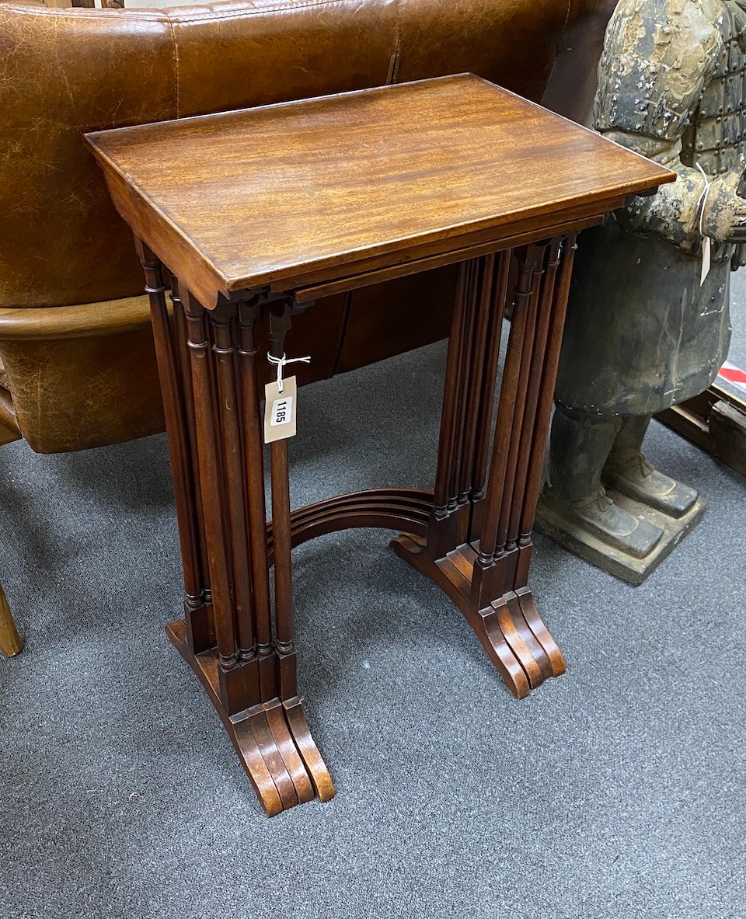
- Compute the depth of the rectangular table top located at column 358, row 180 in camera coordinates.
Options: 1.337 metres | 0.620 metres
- 1.337 metres
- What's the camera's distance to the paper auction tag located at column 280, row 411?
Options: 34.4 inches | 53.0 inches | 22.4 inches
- 53.0 inches
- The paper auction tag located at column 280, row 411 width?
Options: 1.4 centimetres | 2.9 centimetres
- 2.9 centimetres
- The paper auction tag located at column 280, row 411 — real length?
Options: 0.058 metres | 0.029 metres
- 0.058 metres
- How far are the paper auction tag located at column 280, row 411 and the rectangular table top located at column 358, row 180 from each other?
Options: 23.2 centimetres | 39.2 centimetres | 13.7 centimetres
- 23.2 centimetres
